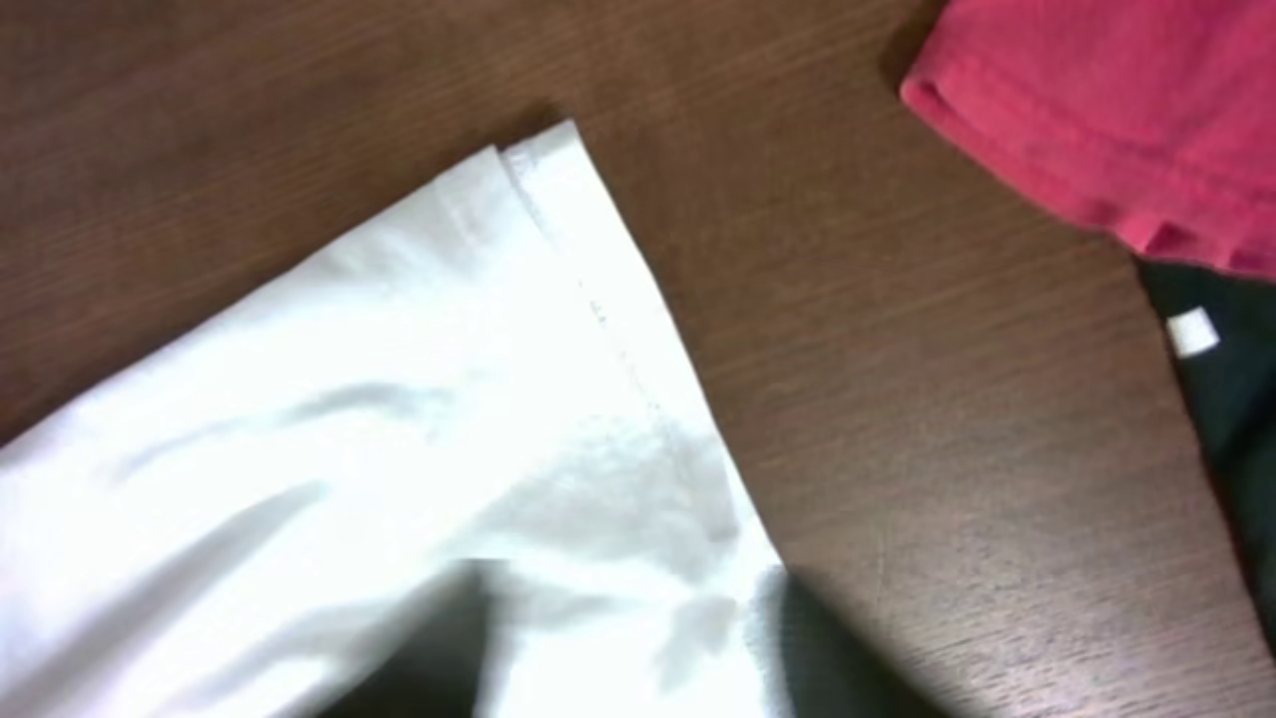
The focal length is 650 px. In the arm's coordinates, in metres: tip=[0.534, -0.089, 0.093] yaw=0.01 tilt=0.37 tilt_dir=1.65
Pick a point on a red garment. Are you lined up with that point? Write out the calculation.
Red garment: at (1105, 96)
Where the gripper would land: (643, 455)
Gap right in the image: about 0.123 m
Gap up in the image: about 0.100 m
Image right, in the arm's axes = (cos(yaw), sin(yaw)) = (cos(0.01), sin(0.01)) = (1.000, 0.010)
Image up, in the arm's axes = (-sin(yaw), cos(yaw)) = (-0.010, 1.000)
Move = gap right * image right + gap up * image up = 0.123 * (1.000, 0.010) + 0.100 * (-0.010, 1.000) = (0.122, 0.101) m
New position = tip + move = (0.534, -0.089) + (0.122, 0.101) = (0.656, 0.012) m
Distance to move = sqrt(0.122^2 + 0.101^2) = 0.158 m
Lined up (within 0.02 m)? 0.158 >= 0.02, so no
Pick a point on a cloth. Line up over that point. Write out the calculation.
Cloth: at (423, 425)
Where the gripper would land: (643, 455)
Gap right in the image: about -0.066 m
Gap up in the image: about 0.008 m
Image right, in the arm's axes = (cos(yaw), sin(yaw)) = (cos(0.01), sin(0.01)) = (1.000, 0.010)
Image up, in the arm's axes = (-sin(yaw), cos(yaw)) = (-0.010, 1.000)
Move = gap right * image right + gap up * image up = -0.066 * (1.000, 0.010) + 0.008 * (-0.010, 1.000) = (-0.066, 0.007) m
New position = tip + move = (0.534, -0.089) + (-0.066, 0.007) = (0.468, -0.082) m
Distance to move = sqrt((-0.066)^2 + 0.007^2) = 0.066 m
Lined up before the move (within 0.02 m)? 0.066 >= 0.02, so no
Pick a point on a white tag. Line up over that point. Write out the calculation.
White tag: at (1193, 338)
Where the gripper would land: (643, 455)
Gap right in the image: about 0.155 m
Gap up in the image: about 0.035 m
Image right, in the arm's axes = (cos(yaw), sin(yaw)) = (cos(0.01), sin(0.01)) = (1.000, 0.010)
Image up, in the arm's axes = (-sin(yaw), cos(yaw)) = (-0.010, 1.000)
Move = gap right * image right + gap up * image up = 0.155 * (1.000, 0.010) + 0.035 * (-0.010, 1.000) = (0.155, 0.037) m
New position = tip + move = (0.534, -0.089) + (0.155, 0.037) = (0.689, -0.052) m
Distance to move = sqrt(0.155^2 + 0.037^2) = 0.159 m
Lined up before the move (within 0.02 m)? 0.159 >= 0.02, so no
